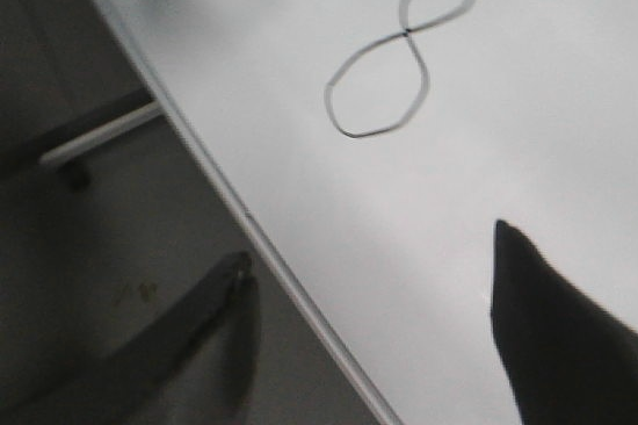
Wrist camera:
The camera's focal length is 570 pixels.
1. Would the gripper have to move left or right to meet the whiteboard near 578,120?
Confirmed: right.
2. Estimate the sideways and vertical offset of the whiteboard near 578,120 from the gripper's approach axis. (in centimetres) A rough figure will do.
Move 11 cm to the right and 3 cm down.
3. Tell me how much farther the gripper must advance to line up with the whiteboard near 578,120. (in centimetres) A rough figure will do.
Still 20 cm.
